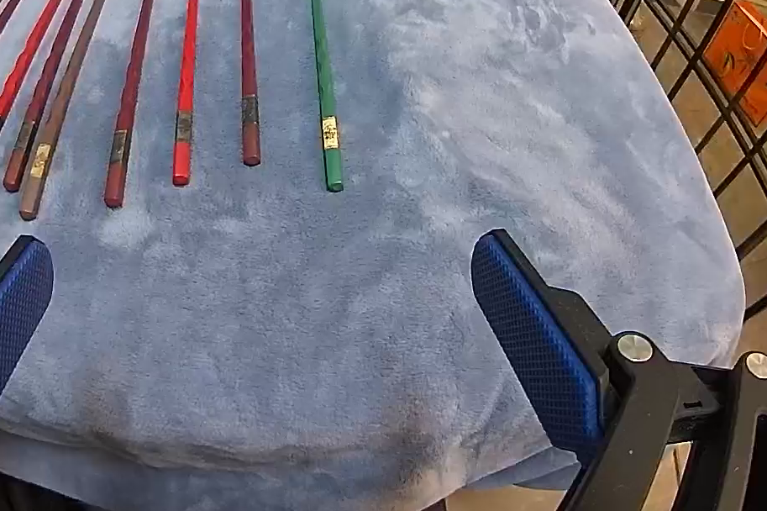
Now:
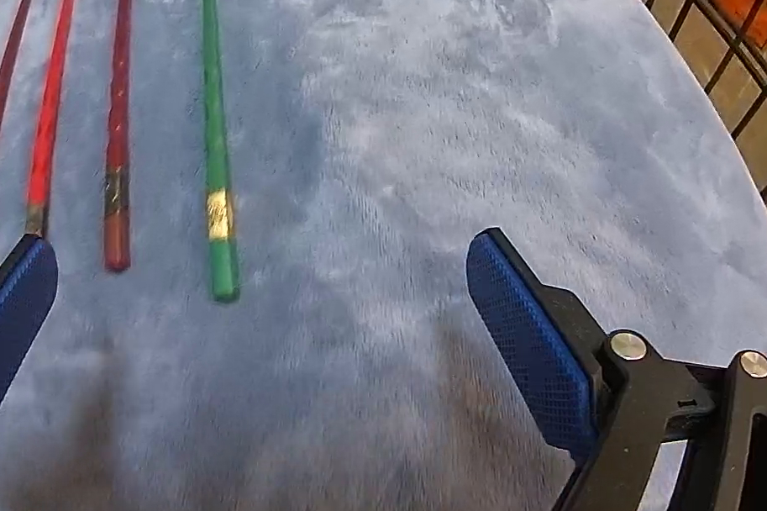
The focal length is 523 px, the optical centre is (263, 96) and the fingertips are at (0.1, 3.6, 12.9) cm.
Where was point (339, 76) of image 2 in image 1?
[414, 57]
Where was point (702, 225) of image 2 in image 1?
[663, 200]
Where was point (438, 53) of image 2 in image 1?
[482, 54]
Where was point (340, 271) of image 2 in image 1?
[413, 180]
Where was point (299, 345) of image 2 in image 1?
[385, 223]
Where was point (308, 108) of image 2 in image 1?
[393, 75]
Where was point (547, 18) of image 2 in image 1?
[562, 43]
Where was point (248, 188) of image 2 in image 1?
[348, 122]
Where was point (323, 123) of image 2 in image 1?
[404, 86]
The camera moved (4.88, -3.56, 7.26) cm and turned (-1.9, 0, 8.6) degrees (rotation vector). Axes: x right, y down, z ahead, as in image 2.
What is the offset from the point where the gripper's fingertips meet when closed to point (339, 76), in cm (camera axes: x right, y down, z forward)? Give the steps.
In image 1: (414, 57)
Lens distortion: small
Corrected for the turn = (414, 57) rotated by (1.9, 0, -8.6) degrees = (406, 17)
Parallax in x = 406 - 339 = 67 px
Pixels from centre = 406 - 263 = 143 px
Depth = (focal length · move right - pixels from centre · move ahead) / parallax = (523 · 4.88 - 143 · 7.26) / 67 = (2552.24 - 1038.18) / 67 = 1514.06 / 67 = 22.6 cm
Right of the camera = (x - centre x) · depth / focal length = (339 - 263) · 22.6 / 523 = 3.3 cm
Down from the camera = (y - centre y) · depth / focal length = (76 - 96) · 22.6 / 523 = -0.9 cm
From the fingertips = (right, down, depth) - fingertips = (3.3, -0.9, 22.6) - (0.1, 3.6, 12.9) = (3.2, -4.5, 9.7) cm
Between the fingers? no
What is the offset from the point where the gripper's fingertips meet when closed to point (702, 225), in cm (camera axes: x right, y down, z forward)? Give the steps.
In image 1: (663, 200)
Lens distortion: too large to triangulate
Depth by eye ≈ 15.0 cm
Right of the camera ≈ 17.8 cm
Down from the camera ≈ 5.2 cm
From the fingertips = (right, down, depth) - fingertips = (17.8, 5.2, 15.0) - (0.1, 3.6, 12.9) = (17.7, 1.6, 2.1) cm
Between the fingers? no
